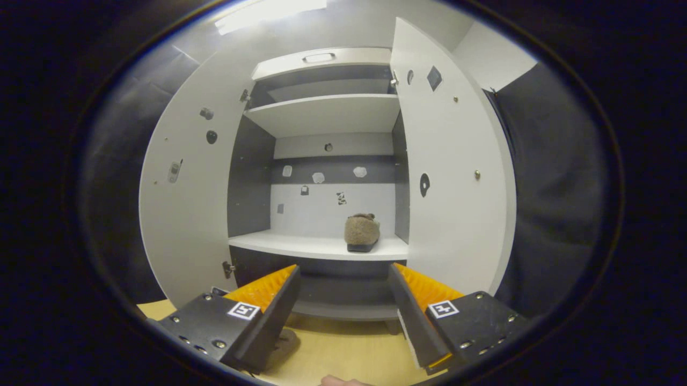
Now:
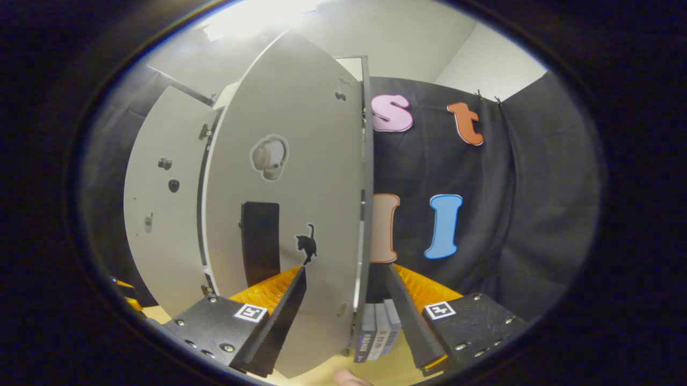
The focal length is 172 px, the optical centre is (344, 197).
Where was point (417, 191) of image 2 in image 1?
hidden
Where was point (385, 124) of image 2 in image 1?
hidden
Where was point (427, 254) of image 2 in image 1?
hidden
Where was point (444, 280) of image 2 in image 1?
hidden
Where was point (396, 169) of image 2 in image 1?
hidden
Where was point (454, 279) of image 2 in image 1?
hidden
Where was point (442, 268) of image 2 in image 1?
hidden
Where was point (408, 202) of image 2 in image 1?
hidden
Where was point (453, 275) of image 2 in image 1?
hidden
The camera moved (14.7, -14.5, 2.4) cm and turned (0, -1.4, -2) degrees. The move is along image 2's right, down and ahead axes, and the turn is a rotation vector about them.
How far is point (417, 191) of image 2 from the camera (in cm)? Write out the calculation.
Same point in image 1: hidden, so can't triangulate
Depth by eye: about 64.2 cm
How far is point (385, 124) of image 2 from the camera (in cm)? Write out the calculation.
Same point in image 1: hidden, so can't triangulate
Depth by eye: about 66.5 cm
